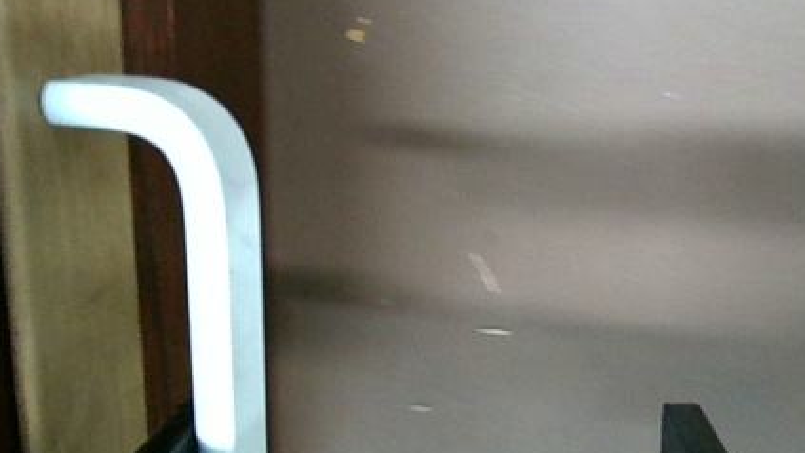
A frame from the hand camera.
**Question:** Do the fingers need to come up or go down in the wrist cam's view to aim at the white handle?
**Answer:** up

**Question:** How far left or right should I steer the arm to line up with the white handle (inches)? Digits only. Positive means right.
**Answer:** -1.7

